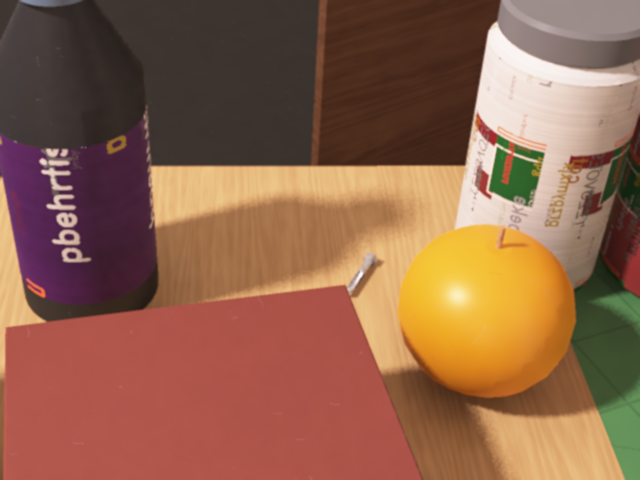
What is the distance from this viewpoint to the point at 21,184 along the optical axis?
382mm

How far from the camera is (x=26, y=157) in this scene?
37.2 cm

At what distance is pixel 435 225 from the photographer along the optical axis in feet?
1.64

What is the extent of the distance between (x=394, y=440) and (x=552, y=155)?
15.1 centimetres

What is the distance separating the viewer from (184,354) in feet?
1.10

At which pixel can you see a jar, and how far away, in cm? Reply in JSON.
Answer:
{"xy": [554, 124], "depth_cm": 38.9}

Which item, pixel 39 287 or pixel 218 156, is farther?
pixel 218 156

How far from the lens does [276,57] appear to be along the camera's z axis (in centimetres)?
230.2

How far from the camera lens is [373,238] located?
0.49 m

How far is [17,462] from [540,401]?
216 mm

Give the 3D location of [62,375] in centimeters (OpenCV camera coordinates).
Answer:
(-8.7, 4.6, 32.5)

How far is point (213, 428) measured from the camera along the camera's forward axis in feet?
1.02

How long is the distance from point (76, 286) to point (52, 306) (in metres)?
0.02

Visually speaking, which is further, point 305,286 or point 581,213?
point 305,286

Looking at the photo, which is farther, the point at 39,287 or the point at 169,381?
the point at 39,287

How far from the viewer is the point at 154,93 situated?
2.14 meters

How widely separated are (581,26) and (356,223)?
0.17 metres

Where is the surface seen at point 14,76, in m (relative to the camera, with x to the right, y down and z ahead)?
(-0.114, -0.061, 0.358)
